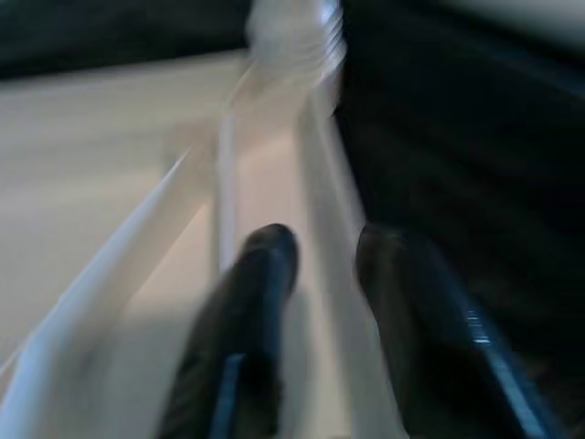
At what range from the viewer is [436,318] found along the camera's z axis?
60mm

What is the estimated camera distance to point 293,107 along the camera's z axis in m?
0.193

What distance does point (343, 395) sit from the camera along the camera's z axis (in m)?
0.109

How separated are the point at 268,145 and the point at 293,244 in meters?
0.106

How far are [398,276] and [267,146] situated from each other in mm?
131

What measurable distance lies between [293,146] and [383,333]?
0.410ft

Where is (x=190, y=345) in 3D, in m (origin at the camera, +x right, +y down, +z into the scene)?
(-0.018, 0.021, 0.063)

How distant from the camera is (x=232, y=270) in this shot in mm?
78

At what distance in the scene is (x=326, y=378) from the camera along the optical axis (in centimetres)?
11.3

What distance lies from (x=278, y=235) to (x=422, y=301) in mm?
38

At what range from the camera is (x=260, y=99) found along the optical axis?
0.191 m

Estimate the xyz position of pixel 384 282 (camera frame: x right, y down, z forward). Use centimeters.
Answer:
(1.9, 1.3, 7.9)

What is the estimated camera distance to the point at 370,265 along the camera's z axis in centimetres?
8.9

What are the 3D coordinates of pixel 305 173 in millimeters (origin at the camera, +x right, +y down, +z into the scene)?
(4, -22, 175)

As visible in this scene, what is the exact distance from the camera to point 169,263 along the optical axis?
15.2 centimetres

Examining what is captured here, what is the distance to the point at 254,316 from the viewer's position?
0.205 feet
